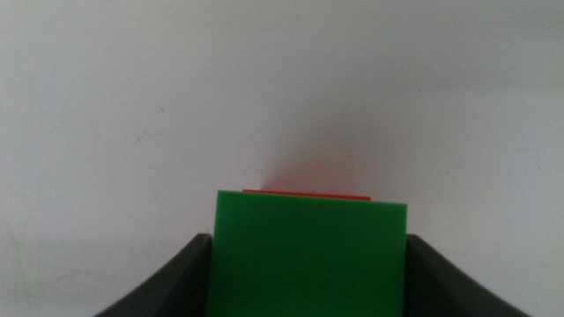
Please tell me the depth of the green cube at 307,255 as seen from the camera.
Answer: The green cube at 307,255 is at a depth of 104 millimeters.
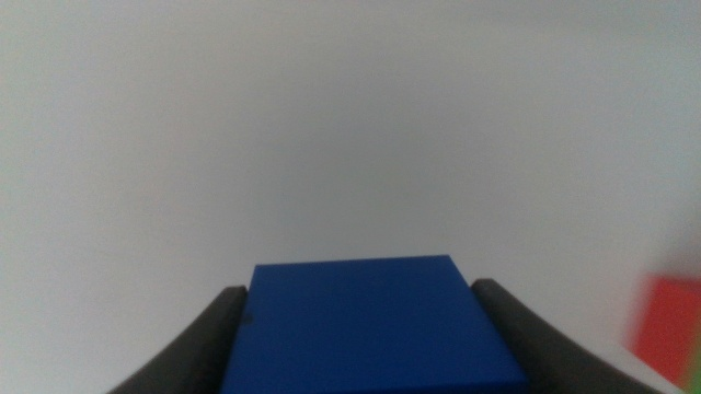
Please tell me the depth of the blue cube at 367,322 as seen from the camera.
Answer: The blue cube at 367,322 is at a depth of 110 millimeters.
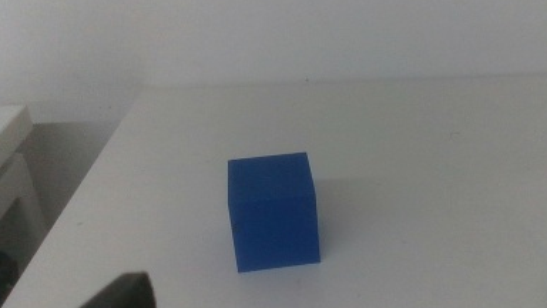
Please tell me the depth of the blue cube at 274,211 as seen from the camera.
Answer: The blue cube at 274,211 is at a depth of 364 millimeters.
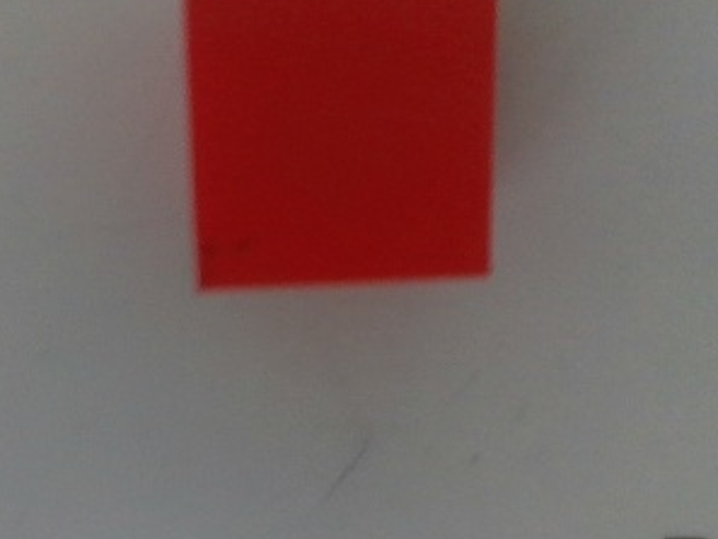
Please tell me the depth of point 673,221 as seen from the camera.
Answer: Point 673,221 is at a depth of 233 millimeters.
